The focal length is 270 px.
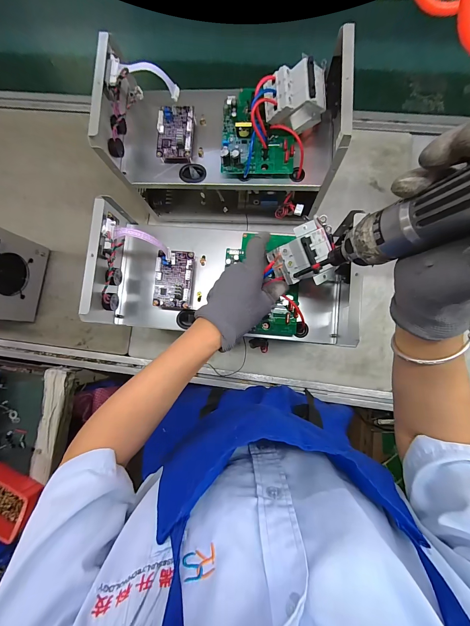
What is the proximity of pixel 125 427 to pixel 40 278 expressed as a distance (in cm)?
52.8

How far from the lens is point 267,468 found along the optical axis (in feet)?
0.886

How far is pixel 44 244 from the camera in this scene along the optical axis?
0.658 metres

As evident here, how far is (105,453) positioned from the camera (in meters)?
0.281

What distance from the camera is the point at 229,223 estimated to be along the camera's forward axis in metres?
0.653

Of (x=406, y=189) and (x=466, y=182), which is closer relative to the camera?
(x=466, y=182)

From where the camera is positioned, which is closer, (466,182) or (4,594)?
(466,182)

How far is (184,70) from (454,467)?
102.3cm

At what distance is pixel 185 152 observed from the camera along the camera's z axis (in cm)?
46.2

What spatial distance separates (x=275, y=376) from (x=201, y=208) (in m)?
0.427

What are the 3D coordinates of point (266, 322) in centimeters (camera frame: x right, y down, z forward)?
(4.9, 1.5, 42.9)

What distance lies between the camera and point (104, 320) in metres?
0.431

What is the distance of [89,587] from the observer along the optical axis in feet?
0.594

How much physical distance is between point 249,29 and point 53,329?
0.941 m

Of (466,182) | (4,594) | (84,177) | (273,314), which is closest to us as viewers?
(466,182)

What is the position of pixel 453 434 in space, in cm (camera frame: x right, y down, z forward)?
(21.6, 12.0, 26.8)

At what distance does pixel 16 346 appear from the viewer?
2.164ft

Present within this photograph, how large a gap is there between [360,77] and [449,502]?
0.877 metres

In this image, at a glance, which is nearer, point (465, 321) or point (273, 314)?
point (465, 321)

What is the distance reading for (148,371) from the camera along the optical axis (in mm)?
311

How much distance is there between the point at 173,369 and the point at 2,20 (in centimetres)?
117.5

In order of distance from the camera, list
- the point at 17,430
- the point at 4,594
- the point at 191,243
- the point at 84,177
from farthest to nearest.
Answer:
the point at 84,177
the point at 17,430
the point at 191,243
the point at 4,594

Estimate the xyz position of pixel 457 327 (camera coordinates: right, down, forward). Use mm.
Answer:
(167, 11, 205)
